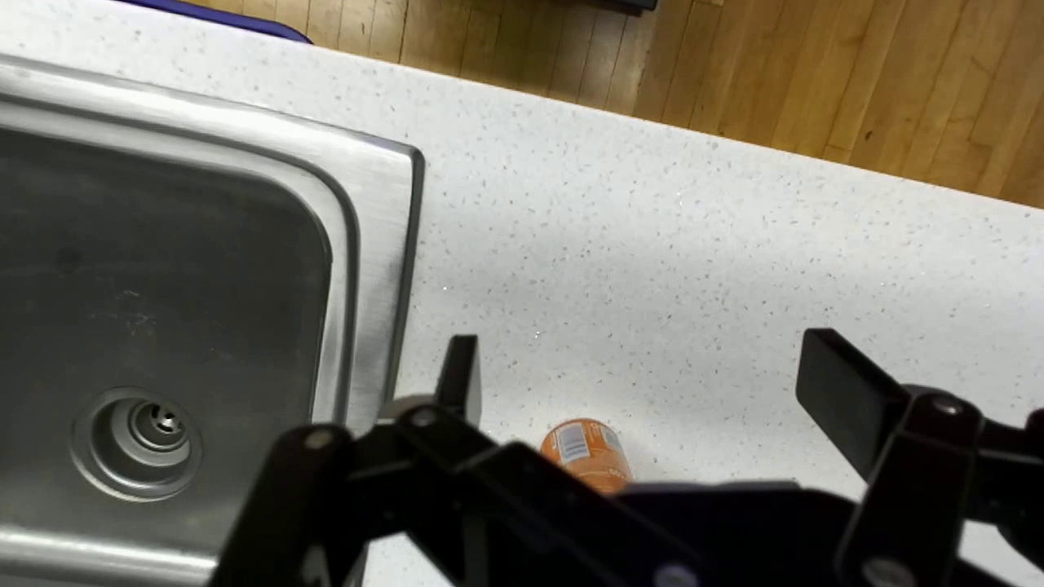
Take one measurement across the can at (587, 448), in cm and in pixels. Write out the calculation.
True size ≈ 6.1 cm
Edge pixels: (554, 427), (632, 478)
Apparent size = sqrt((632 - 554)^2 + (478 - 427)^2) = 93 px
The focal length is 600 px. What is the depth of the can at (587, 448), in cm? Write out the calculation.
Distance = focal length * true size / apparent size = 600 * 6.1 / 93 = 39.4 cm
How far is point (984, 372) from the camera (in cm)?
41.5
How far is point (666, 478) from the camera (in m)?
0.428
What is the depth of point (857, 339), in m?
0.403
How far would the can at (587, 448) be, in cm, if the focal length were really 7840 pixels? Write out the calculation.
Distance = focal length * true size / apparent size = 7840 * 6.1 / 93 = 514.2 cm
